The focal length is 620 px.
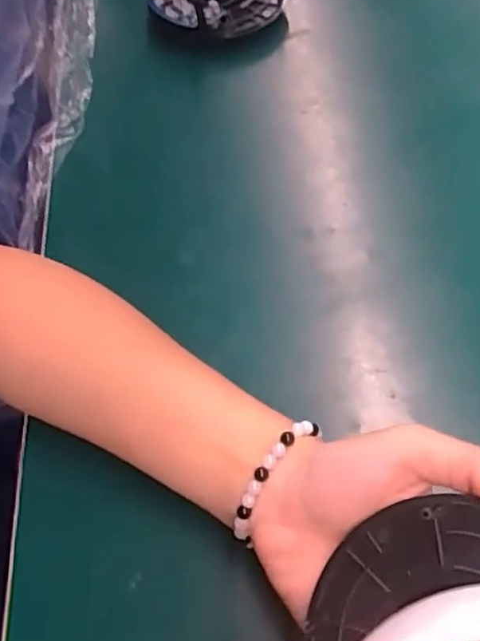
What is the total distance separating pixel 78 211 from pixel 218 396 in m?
0.186

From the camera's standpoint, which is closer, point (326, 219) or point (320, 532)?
point (320, 532)

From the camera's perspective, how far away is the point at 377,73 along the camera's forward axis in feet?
1.421

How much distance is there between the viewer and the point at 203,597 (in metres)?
0.273

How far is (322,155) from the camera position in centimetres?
39.7

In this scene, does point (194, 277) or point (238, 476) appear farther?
point (194, 277)

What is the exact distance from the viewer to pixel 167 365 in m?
0.280

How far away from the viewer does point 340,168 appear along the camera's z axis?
0.392 m

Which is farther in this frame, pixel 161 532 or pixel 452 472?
pixel 161 532

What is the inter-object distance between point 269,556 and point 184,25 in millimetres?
365

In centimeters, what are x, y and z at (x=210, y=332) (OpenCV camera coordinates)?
(-1.5, 0.6, 34.2)

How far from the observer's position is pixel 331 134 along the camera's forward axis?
406 mm

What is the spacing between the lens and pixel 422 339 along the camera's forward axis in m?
0.323

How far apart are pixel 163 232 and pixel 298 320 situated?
101mm

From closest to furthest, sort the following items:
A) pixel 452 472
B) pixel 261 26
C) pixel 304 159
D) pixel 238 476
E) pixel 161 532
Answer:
pixel 452 472 < pixel 238 476 < pixel 161 532 < pixel 304 159 < pixel 261 26

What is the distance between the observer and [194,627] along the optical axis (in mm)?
272

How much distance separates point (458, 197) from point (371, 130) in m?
0.079

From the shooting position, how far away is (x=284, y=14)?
1.542ft

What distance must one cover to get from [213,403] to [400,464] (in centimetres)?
8.5

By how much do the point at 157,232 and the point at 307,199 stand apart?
93mm

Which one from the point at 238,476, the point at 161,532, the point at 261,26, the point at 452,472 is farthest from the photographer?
the point at 261,26

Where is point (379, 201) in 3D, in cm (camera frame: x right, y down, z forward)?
(8.6, -7.4, 37.4)

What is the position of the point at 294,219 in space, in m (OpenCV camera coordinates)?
(0.034, -0.061, 0.371)
